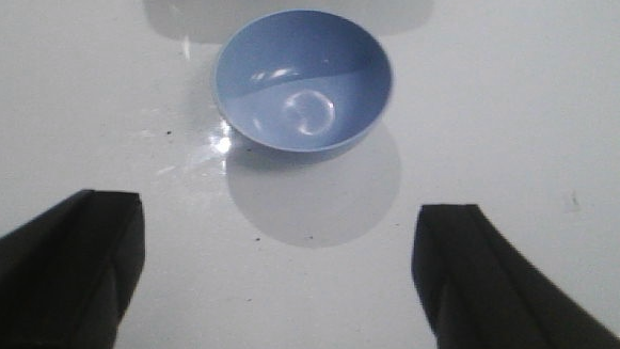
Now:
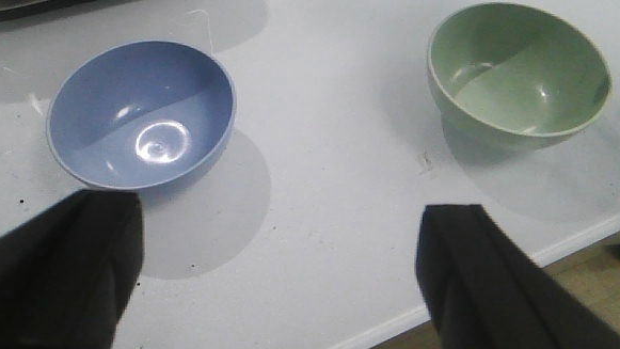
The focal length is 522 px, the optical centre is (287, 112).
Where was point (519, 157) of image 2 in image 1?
out of view
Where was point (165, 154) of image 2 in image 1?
[306, 124]
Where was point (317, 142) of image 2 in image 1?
[460, 154]
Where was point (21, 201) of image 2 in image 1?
[169, 132]
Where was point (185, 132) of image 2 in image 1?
[330, 109]
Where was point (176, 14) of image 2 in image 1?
out of view
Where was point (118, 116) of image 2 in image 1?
[274, 76]
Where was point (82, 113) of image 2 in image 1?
[243, 65]
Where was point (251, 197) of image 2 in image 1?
[380, 190]
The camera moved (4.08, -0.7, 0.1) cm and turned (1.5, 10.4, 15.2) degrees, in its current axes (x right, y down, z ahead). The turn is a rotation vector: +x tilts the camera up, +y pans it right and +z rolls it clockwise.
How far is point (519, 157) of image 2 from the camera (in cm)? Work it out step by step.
In image 1: out of view, so can't triangulate
Depth ≈ 41.5 cm
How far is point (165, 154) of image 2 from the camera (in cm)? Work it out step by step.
In image 1: (306, 124)
Lens distortion: small
Corrected for the turn = (306, 124) rotated by (-1.5, -10.4, -15.2) degrees = (216, 145)
Parallax in x = 216 - 165 = 51 px
Pixels from centre = 216 - 287 = -71 px
Depth = (focal length · move right - pixels from centre · move ahead) / parallax = (522 · 4.08 - (-71) · 0.1) / 51 = (2129.76 - (-7.1)) / 51 = 2136.86 / 51 = 41.9 cm
